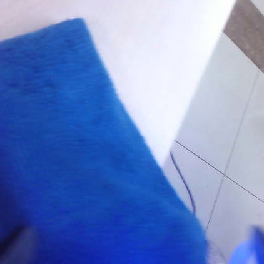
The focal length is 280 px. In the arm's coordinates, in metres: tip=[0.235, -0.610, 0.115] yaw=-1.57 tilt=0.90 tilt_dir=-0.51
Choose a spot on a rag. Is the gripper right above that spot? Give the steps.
Rag: at (57, 164)
Where the gripper would land: (86, 212)
Error right in the image: about -0.017 m
Error up in the image: about 0.023 m
Image right, in the arm's axes = (cos(yaw), sin(yaw)) = (cos(-1.57), sin(-1.57)) = (0.001, -1.000)
Image up, in the arm's axes = (-sin(yaw), cos(yaw)) = (1.000, 0.001)
Move = error right * image right + error up * image up = -0.017 * (0.001, -1.000) + 0.023 * (1.000, 0.001) = (0.023, 0.017) m
Target = tip + move = (0.235, -0.610) + (0.023, 0.017) = (0.258, -0.593) m
Length of the move = sqrt(0.023^2 + 0.017^2) = 0.029 m
Lined up (within 0.02 m)? 0.029 >= 0.02, so no
